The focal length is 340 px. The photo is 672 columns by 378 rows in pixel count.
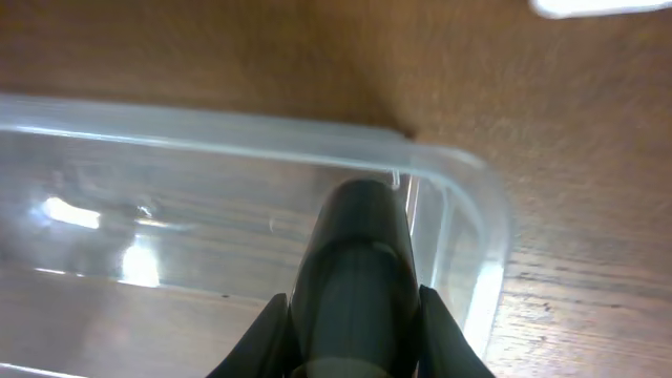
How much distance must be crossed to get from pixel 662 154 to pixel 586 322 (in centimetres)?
9.7

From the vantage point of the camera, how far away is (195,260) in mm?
210

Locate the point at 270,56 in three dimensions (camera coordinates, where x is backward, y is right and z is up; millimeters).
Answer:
(-167, -31, 65)

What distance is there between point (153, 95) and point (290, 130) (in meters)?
0.076

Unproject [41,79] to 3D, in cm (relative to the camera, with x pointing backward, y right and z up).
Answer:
(-18.5, -16.0, 6.0)

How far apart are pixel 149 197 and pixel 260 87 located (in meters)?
0.095

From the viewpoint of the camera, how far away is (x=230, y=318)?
0.220m

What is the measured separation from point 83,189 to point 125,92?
0.225 ft

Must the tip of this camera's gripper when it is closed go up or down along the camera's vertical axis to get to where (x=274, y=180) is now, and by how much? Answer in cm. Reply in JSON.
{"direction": "up", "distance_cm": 3.9}

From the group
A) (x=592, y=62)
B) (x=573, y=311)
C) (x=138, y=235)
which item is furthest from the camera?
(x=138, y=235)

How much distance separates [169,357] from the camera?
238 mm

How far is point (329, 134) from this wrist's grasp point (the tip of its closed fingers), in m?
0.101

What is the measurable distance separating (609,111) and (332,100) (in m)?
0.129

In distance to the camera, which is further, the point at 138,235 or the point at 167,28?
the point at 138,235

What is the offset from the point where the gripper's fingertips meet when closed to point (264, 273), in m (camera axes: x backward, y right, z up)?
(-0.111, -0.042, -0.017)

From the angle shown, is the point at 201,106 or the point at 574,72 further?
the point at 201,106

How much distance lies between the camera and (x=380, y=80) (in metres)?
0.164

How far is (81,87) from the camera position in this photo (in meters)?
0.184

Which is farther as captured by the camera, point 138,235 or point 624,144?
point 138,235

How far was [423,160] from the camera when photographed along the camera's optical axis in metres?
0.173

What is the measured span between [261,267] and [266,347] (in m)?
0.145

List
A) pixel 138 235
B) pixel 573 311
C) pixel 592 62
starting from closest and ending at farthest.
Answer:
pixel 592 62 → pixel 573 311 → pixel 138 235

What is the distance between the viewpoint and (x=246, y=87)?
0.173 metres

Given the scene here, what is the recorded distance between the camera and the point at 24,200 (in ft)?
0.694

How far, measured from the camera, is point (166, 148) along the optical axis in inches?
7.36

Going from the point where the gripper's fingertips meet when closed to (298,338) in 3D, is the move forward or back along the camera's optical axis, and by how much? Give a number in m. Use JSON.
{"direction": "back", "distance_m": 0.021}

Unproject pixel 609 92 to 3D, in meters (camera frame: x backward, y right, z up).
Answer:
(-0.154, 0.126, 0.043)
